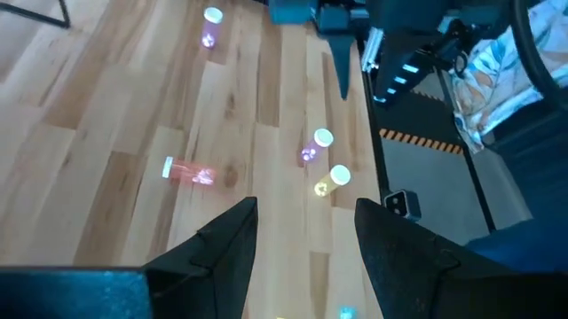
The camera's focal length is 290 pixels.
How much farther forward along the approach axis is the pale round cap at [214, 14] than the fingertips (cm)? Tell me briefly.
Roughly 39.7 centimeters.
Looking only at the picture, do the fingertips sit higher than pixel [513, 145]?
No.
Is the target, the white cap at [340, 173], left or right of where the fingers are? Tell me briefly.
Right, that's it.
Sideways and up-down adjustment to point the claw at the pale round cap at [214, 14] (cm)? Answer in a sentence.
That's 12.3 centimeters to the left and 11.9 centimeters up.
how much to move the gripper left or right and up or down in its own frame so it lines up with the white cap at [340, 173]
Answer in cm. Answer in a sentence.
The in-plane displacement from the gripper axis to the white cap at [340, 173] amounts to 6.3 centimeters to the right and 9.4 centimeters down.
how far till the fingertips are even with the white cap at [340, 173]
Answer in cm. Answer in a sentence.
It's 26.9 centimeters.
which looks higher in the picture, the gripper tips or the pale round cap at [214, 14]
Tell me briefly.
In the picture, the pale round cap at [214, 14] appears higher than the gripper tips.
